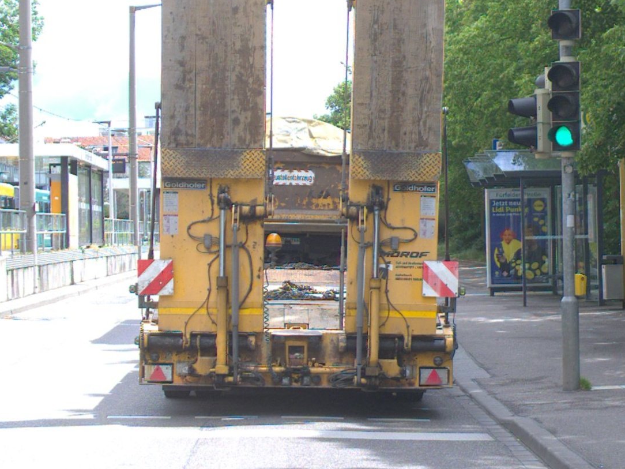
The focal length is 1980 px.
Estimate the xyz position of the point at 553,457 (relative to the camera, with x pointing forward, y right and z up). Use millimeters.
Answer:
(13388, 1633, -1501)

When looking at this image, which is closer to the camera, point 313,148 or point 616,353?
point 616,353

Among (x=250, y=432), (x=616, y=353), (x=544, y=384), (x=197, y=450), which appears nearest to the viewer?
(x=197, y=450)

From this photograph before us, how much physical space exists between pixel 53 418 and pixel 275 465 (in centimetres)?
359

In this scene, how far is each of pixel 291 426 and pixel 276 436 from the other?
78 centimetres

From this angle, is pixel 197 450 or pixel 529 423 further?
pixel 529 423

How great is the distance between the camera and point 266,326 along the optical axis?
15.4 m

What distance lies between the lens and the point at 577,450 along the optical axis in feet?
42.7

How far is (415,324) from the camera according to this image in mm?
17513

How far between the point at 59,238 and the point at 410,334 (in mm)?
30471

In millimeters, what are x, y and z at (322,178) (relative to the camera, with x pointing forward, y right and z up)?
(26451, 134, 743)

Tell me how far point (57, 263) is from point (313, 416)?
1110 inches

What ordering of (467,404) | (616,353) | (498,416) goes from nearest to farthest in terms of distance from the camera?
(498,416) → (467,404) → (616,353)

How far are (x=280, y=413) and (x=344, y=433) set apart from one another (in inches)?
50.9

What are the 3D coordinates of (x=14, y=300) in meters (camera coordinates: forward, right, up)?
(36.85, -5.56, -1.22)

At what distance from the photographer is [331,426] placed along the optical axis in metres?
15.3

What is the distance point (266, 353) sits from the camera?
50.5 feet

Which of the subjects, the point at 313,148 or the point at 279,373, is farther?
the point at 313,148

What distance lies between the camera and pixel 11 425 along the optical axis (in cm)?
1540

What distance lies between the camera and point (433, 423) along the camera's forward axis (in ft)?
51.5

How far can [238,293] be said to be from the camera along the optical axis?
1529 cm

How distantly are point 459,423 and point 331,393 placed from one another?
1.10 m

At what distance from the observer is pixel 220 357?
611 inches
